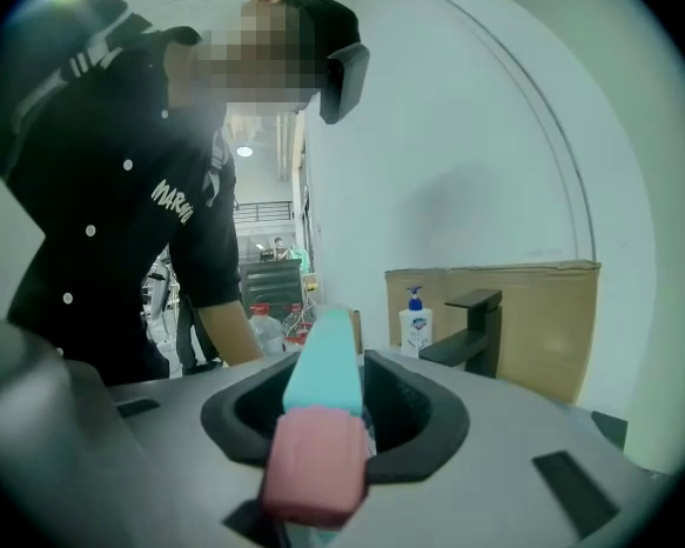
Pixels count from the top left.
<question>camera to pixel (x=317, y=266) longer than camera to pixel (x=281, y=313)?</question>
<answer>yes</answer>
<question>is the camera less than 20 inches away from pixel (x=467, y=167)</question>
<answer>yes</answer>
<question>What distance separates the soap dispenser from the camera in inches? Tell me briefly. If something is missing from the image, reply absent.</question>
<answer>Relative to the camera, the soap dispenser sits at a depth of 15.3 inches.</answer>
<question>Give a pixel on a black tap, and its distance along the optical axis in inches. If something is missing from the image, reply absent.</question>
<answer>(x=482, y=333), 8.7 inches</answer>
